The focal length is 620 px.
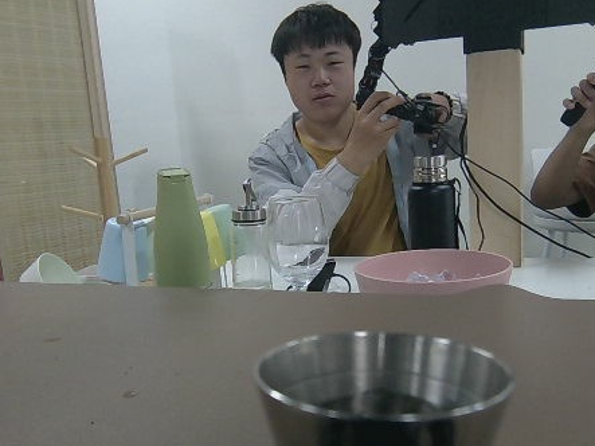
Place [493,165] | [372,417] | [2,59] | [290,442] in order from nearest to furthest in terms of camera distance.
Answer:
[372,417] → [290,442] → [493,165] → [2,59]

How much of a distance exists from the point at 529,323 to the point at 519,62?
0.737m

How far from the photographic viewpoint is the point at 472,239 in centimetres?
117.9

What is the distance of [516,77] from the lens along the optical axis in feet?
3.651

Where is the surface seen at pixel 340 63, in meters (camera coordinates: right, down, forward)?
(0.094, -0.345, 1.372)

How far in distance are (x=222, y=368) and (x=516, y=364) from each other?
0.686 ft

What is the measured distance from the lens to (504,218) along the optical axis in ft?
3.782

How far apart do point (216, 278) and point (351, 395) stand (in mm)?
768

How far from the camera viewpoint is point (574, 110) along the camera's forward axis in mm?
1267

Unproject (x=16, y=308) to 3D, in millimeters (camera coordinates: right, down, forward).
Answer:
(-302, 92, 683)

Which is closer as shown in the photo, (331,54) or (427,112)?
(427,112)

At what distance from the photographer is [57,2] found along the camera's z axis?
191.1 cm

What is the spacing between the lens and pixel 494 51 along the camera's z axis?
3.674 ft

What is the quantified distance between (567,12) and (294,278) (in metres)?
0.708

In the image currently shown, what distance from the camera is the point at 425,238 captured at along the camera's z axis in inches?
36.11

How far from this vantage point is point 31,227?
6.074 feet

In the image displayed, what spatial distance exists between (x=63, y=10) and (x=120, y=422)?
1.829 metres

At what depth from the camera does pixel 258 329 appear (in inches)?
21.43

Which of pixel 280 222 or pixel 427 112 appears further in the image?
pixel 427 112

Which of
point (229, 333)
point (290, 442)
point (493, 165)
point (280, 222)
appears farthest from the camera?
point (493, 165)

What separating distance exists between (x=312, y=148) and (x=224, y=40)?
1415mm

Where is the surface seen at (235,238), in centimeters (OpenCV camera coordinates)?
(-9.2, 2.3, 93.3)

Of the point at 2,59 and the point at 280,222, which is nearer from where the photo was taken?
the point at 280,222
